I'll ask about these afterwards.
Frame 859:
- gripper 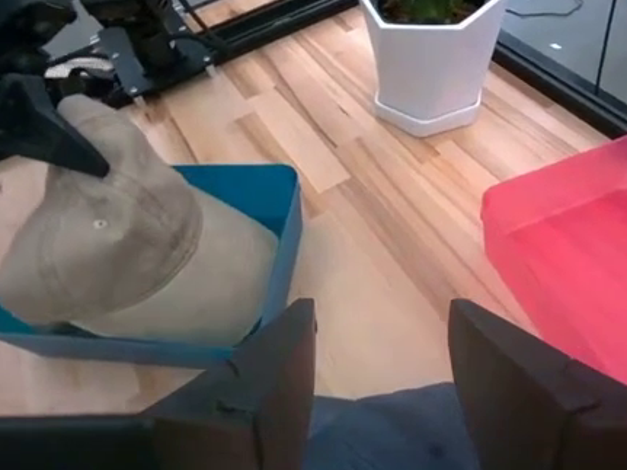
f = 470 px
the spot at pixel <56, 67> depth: 0.771 metres.
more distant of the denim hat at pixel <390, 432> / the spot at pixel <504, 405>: The denim hat at pixel <390, 432>.
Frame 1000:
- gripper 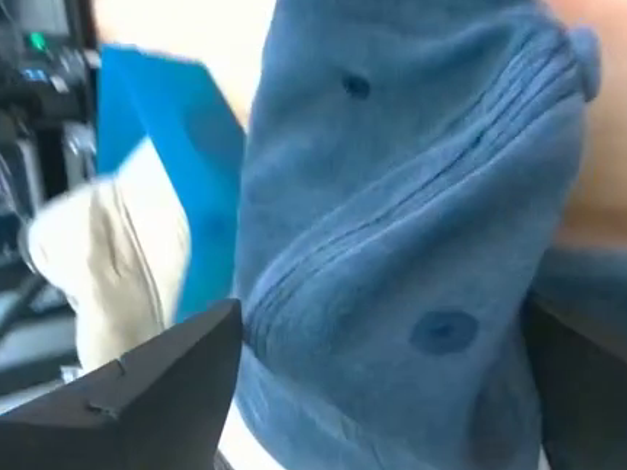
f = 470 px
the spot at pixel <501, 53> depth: 0.107 metres.
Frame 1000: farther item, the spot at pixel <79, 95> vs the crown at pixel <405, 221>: The spot at pixel <79, 95>.
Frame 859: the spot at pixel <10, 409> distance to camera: 0.426 metres.
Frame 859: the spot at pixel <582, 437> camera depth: 0.056 metres.
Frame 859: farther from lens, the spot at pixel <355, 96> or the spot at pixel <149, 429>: The spot at pixel <355, 96>.
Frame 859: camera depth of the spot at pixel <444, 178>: 0.500 metres.
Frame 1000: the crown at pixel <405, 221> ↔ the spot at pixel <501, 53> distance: 0.046 metres.
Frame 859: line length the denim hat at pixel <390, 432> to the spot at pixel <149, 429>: 0.288 metres.
